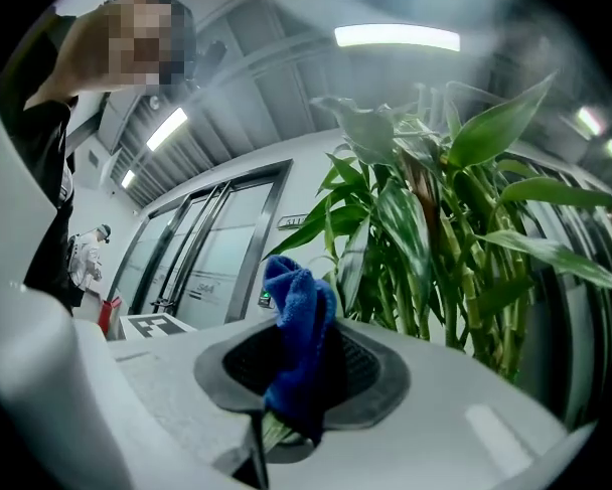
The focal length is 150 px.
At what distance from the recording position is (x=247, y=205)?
1344 millimetres

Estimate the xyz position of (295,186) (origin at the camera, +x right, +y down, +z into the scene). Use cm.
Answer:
(-8.5, -46.6, 115.9)

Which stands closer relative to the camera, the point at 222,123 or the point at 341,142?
the point at 341,142

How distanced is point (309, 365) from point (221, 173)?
252.2 centimetres

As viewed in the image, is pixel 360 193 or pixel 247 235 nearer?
pixel 360 193

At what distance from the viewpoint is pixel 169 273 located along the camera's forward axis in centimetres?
110.6

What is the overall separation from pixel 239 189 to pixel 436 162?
177.9 cm

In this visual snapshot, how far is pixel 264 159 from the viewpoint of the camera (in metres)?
1.68

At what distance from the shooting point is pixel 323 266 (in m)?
0.74

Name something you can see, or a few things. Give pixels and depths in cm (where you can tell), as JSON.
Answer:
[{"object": "blue cloth", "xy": [298, 322], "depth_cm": 8.5}, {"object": "leaf", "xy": [272, 428]}]

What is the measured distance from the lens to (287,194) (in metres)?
1.13

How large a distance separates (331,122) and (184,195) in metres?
2.43

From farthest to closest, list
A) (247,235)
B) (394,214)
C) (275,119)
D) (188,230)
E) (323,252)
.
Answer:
(275,119) → (188,230) → (247,235) → (323,252) → (394,214)

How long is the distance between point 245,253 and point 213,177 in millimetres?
1748

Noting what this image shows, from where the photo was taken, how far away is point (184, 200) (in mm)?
1855

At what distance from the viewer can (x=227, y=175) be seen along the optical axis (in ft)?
5.92

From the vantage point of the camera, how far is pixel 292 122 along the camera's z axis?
1.65 m

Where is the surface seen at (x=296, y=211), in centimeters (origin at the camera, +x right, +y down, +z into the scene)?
(-6.4, -22.3, 99.8)
